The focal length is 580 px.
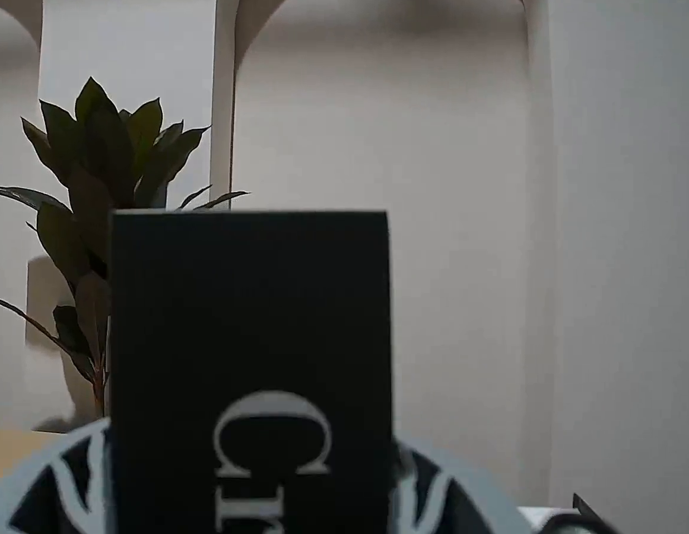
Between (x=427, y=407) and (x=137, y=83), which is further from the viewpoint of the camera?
(x=427, y=407)

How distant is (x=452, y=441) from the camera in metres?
1.503

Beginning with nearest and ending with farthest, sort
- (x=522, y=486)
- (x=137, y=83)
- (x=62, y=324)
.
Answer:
(x=62, y=324), (x=137, y=83), (x=522, y=486)

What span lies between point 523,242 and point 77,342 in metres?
1.115

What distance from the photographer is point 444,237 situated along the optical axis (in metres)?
1.517

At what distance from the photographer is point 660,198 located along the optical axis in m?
1.321

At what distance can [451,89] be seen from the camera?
1527 millimetres

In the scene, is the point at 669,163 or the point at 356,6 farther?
the point at 356,6

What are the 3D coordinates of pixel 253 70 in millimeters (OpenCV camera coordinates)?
(-240, -545, 1563)

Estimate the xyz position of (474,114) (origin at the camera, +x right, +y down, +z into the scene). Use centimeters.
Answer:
(34.1, -39.0, 152.1)

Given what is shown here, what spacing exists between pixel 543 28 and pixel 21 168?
1462 mm

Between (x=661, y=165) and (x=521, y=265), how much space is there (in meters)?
0.391

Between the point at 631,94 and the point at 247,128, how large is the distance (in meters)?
0.945

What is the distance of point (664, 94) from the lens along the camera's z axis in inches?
52.29

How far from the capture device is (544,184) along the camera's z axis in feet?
4.622

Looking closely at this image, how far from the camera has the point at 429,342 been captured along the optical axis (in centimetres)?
151.3

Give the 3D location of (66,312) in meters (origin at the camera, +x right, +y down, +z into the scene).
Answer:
(-0.661, 0.114, 1.305)

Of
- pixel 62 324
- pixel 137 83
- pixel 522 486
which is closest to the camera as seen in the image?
pixel 62 324

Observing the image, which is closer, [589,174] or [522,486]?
[589,174]

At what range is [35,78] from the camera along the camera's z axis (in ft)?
5.175

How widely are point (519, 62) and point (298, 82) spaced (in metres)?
0.576

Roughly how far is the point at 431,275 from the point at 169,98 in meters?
0.799

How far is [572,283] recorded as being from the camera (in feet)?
4.348
